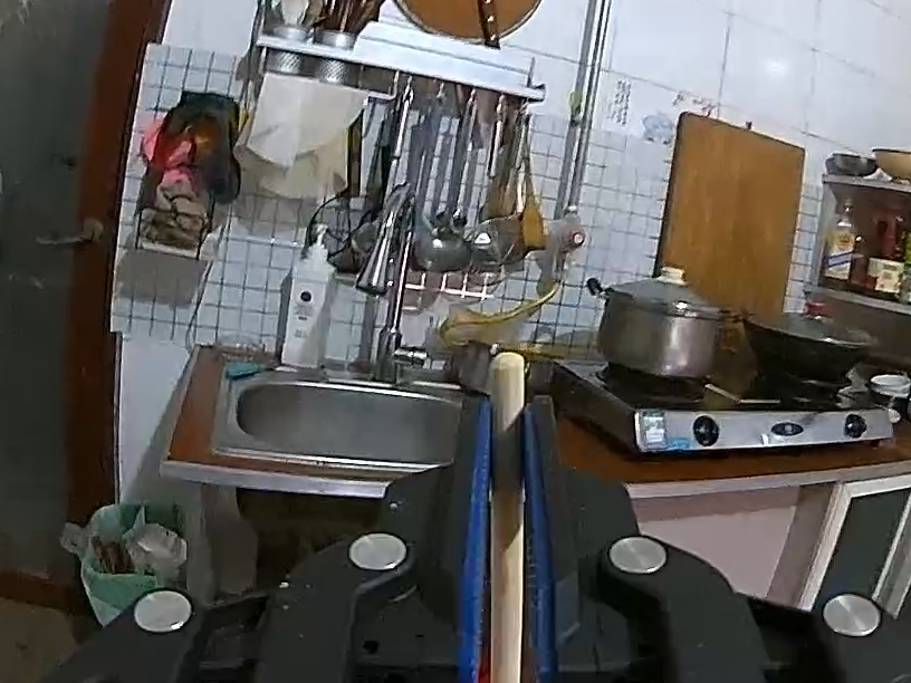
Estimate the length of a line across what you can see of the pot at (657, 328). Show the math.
True span ≈ 22.8 cm
Edge pixels: (602, 318), (721, 326)
Span in pixels = √((721 - 602)² + (326 - 318)²) = 119 px
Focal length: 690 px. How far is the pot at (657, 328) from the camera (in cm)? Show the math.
Depth = focal length × true span / span in pixels = 690 × 22.8 / 119 = 132.2 cm
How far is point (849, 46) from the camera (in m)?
1.833
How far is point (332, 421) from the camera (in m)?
1.073
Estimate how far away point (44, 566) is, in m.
1.249
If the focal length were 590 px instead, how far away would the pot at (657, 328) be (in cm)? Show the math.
Depth = focal length × true span / span in pixels = 590 × 22.8 / 119 = 113.0 cm
